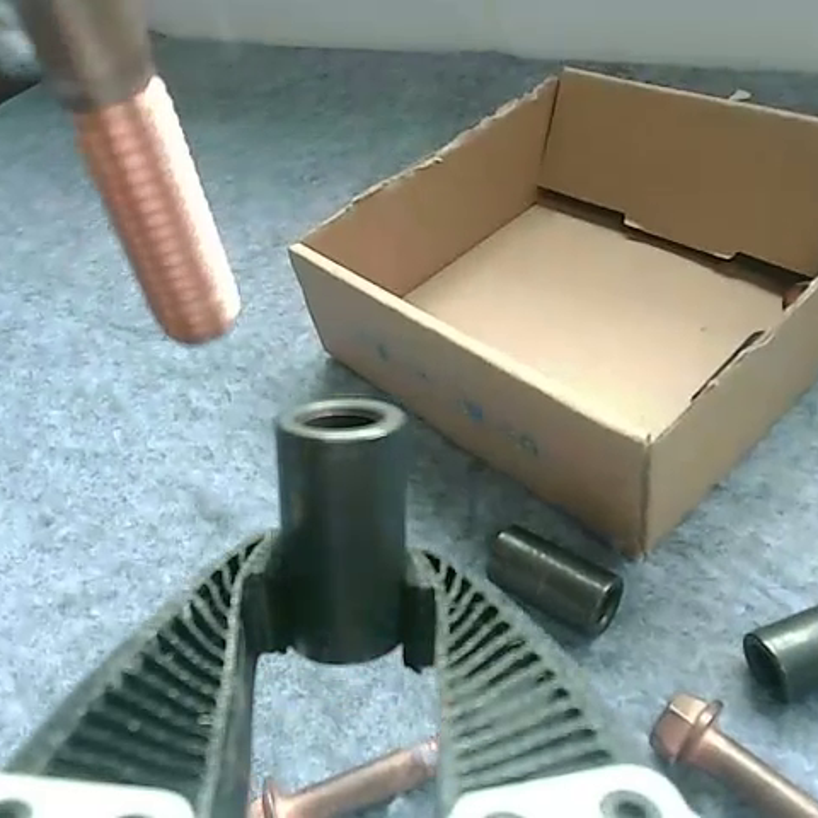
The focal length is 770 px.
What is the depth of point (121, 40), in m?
0.070
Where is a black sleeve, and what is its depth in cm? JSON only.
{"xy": [339, 512], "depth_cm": 10.8}
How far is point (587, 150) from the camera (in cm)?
32.3
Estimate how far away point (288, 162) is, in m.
0.447
